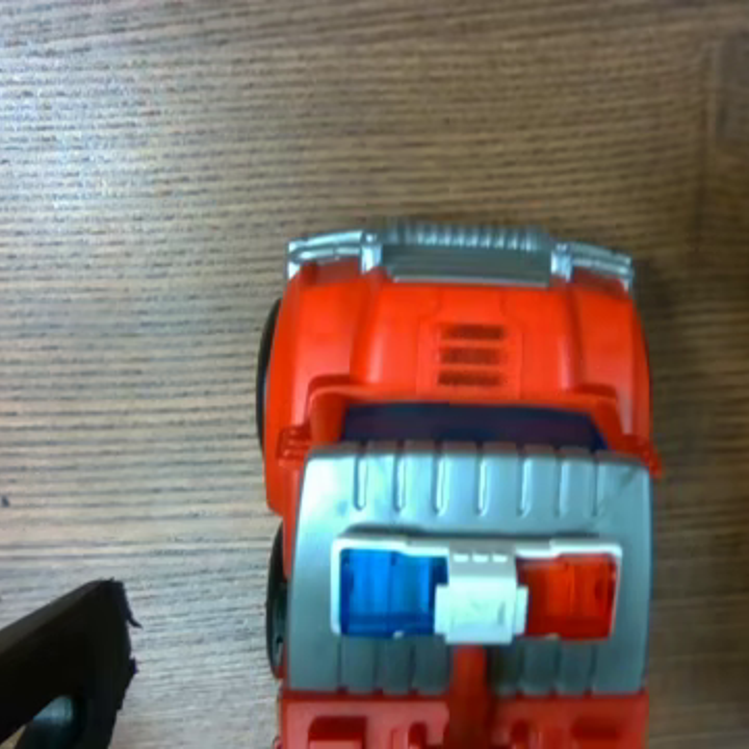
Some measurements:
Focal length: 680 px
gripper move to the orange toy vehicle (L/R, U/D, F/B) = 0.0 in to the right, then 1.3 in up, then 0.3 in forward
